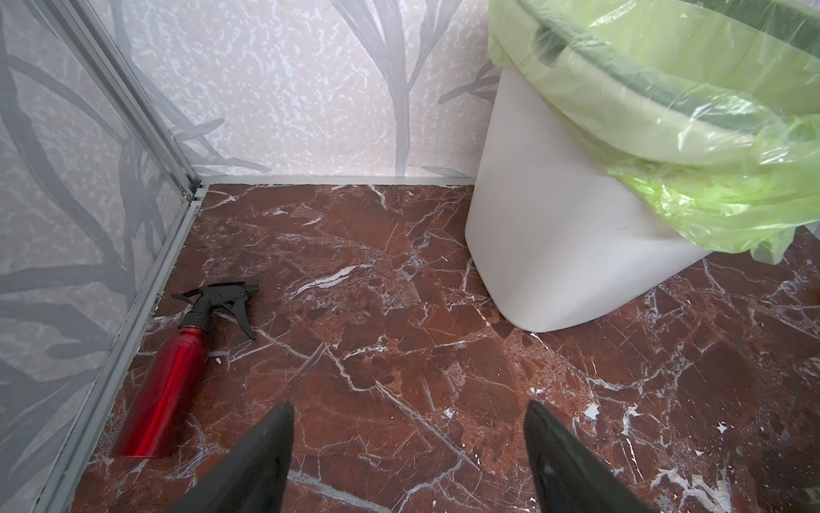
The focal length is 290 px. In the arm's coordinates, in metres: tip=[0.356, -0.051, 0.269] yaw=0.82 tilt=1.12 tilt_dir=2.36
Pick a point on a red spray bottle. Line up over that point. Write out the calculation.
Red spray bottle: pixel (163, 381)
Spot straight below the gripper: (387, 470)
Gap right in the picture ≈ -0.232 m
Gap up in the picture ≈ 0.068 m
Picture right, in the arm's axes = (cos(yaw), sin(yaw)) = (cos(0.82), sin(0.82)) = (0.682, 0.731)
Picture up, in the arm's axes = (-sin(yaw), cos(yaw)) = (-0.731, 0.682)
Move = gap right × picture right + gap up × picture up = -0.232 × (0.682, 0.731) + 0.068 × (-0.731, 0.682) = (-0.208, -0.123) m
Goal = tip + move = (0.356, -0.051) + (-0.208, -0.123) = (0.148, -0.174) m
Distance to move = √((-0.208)² + (-0.123)²) = 0.242 m
Lined up to begin with (within 0.02 m)? 0.242 ≥ 0.02, so no
